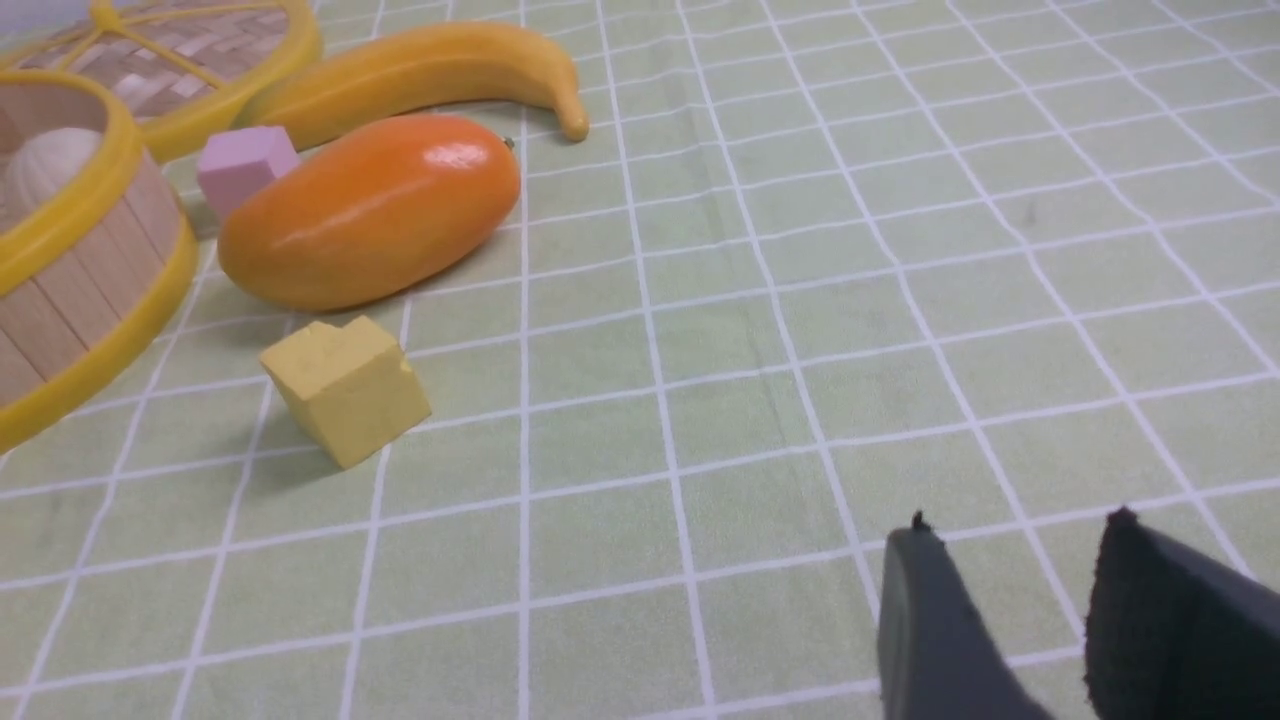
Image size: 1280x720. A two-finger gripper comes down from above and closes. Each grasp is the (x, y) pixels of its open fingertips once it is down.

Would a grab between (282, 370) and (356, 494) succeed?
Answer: Yes

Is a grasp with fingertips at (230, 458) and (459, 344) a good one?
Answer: Yes

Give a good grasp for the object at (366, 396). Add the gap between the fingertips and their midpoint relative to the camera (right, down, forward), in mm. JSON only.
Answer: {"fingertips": [[277, 453], [429, 360]], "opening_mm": 60, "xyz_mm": [-106, 10, 317]}

